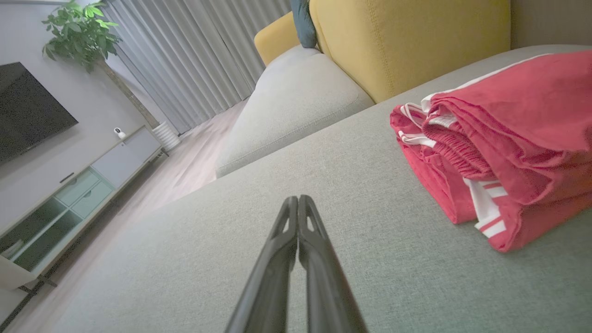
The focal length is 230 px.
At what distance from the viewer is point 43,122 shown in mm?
2073

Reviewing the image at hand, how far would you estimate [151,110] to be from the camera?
3.539 meters

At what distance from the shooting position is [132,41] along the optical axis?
325.8 cm

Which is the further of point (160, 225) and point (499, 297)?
point (160, 225)

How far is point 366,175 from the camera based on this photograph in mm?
292

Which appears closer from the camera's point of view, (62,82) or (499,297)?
(499,297)

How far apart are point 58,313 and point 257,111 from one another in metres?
1.655

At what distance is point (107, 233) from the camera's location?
1.894 meters

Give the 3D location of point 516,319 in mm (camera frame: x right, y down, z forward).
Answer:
(145, 89, 142)

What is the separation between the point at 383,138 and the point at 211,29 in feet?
12.600

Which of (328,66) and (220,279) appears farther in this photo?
(328,66)

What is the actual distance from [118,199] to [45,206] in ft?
3.021

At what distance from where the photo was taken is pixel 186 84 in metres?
3.638

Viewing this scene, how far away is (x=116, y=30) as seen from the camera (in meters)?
3.152

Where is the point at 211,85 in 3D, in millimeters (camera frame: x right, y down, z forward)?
(-1374, -1609, 3649)

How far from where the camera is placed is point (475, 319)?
153mm

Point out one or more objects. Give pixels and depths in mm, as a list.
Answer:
- TV cabinet [69,199]: 1857 mm
- garment [504,144]: 161 mm

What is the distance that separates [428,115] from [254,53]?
379.3 cm
